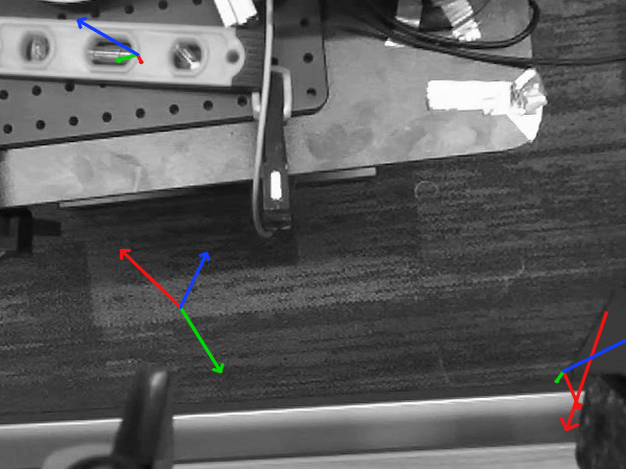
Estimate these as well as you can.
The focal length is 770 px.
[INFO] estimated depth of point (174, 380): 4.9 ft.
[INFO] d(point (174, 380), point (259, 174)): 3.3 ft.
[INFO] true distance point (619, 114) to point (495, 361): 1.7 ft.
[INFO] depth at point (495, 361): 4.9 ft.
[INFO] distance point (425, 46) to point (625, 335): 3.3 ft.
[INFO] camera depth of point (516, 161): 4.9 ft.
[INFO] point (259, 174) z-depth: 1.8 ft.
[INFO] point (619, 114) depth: 4.9 ft.
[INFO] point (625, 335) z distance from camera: 4.6 ft.
